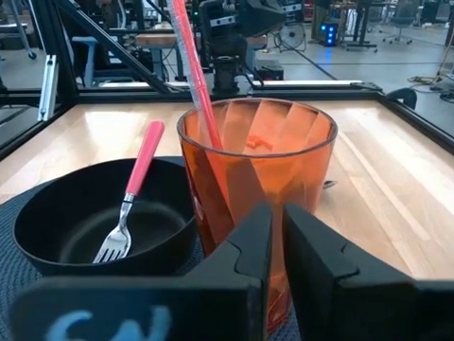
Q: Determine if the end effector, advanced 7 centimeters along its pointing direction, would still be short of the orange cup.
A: no
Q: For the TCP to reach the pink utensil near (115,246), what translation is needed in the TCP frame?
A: left 14.2 centimeters, then down 12.4 centimeters, then forward 16.4 centimeters
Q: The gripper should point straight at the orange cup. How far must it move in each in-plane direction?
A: left 0.1 centimeters, then up 1.0 centimeters
